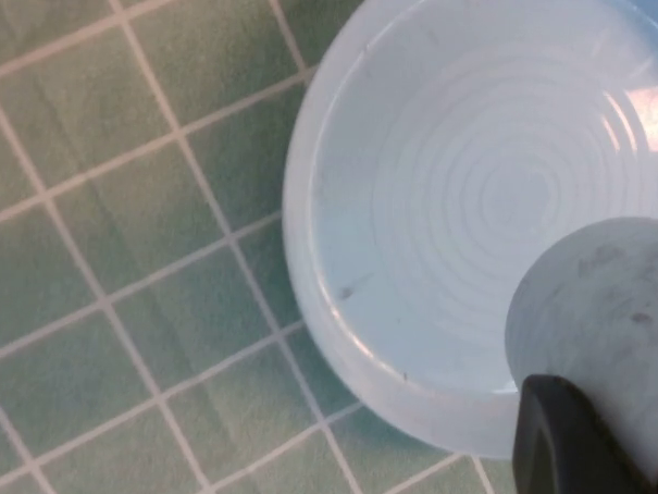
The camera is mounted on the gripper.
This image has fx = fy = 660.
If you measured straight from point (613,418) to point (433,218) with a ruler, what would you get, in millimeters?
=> I'd say 176 mm.
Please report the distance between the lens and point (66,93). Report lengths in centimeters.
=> About 26.1 cm from the camera.
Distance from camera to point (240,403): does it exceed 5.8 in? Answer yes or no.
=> yes
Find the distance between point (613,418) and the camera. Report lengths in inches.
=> It's roughly 3.9 in from the lens.
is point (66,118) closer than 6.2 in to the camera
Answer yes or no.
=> no
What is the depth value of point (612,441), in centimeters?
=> 9.2 cm or so.
